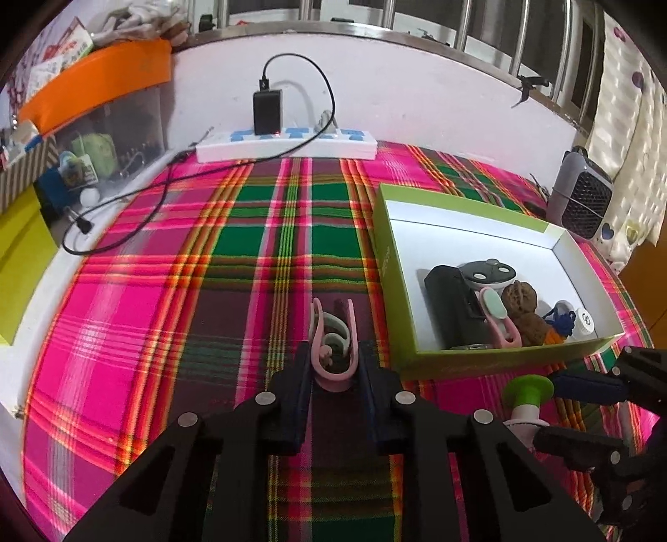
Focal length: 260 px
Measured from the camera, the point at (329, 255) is 18.6 cm away.
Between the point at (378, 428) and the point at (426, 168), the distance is 36.5 cm.
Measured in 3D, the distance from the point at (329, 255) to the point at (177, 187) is 21.6 cm.
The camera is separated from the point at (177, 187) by 25.0 cm.
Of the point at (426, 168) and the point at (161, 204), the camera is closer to the point at (161, 204).
